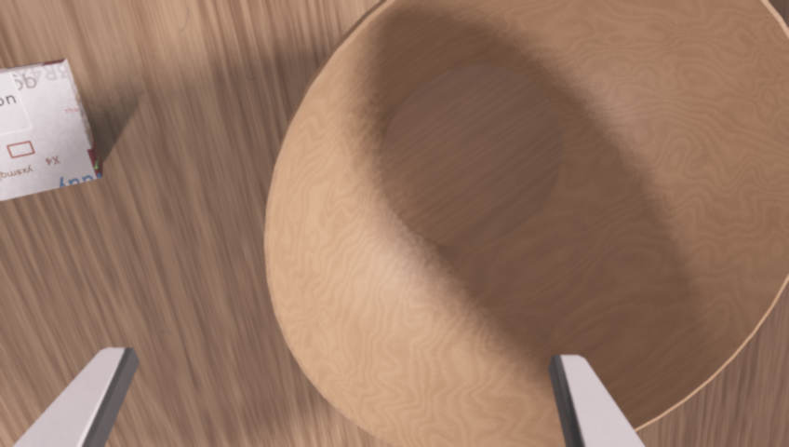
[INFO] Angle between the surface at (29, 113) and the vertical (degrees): 74
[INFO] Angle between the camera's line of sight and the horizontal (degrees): 66
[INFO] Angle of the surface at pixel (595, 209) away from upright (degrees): 41
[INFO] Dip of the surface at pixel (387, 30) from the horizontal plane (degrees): 59
